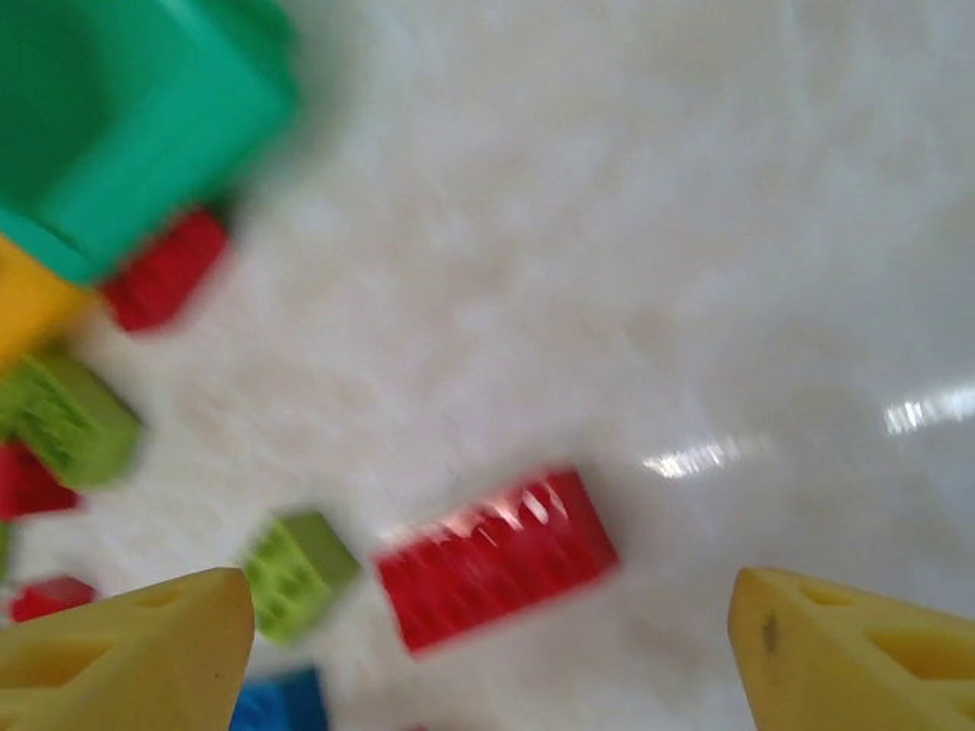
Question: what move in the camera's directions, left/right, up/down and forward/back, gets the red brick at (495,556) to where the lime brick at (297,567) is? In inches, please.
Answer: 2.5 in left, 0.6 in down, 1.4 in forward

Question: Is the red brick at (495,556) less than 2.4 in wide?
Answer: Yes

